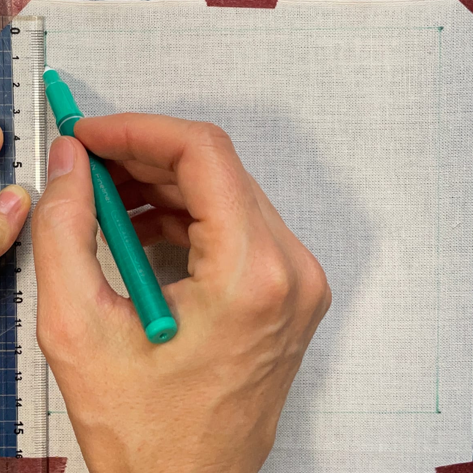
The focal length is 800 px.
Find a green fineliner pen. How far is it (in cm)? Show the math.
Pixel: (117, 224)
Edge pixels: (47, 68), (166, 340)
Apparent span = √((166 - 47)² + (340 - 68)²) = 297 px
Real span ≈ 9.5 cm
Distance = focal length × real span / apparent span = 800 × 9.5 / 297 = 25.6 cm
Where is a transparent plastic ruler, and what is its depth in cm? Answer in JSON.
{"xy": [31, 350], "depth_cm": 31.5}
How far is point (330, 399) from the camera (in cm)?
31.4
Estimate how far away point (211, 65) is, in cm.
31.3
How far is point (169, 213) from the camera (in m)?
0.298
